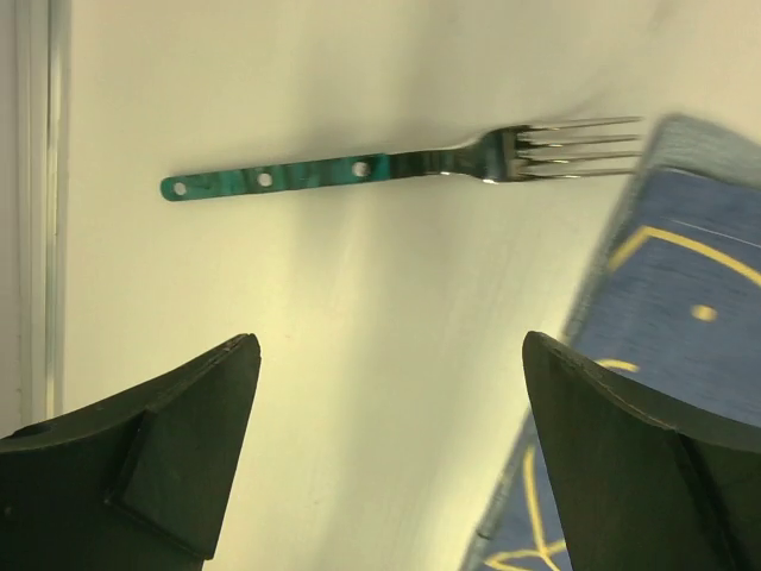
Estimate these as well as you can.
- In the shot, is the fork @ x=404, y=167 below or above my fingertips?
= above
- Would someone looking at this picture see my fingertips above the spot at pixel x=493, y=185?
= no
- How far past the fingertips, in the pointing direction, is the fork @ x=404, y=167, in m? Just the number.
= 0.093
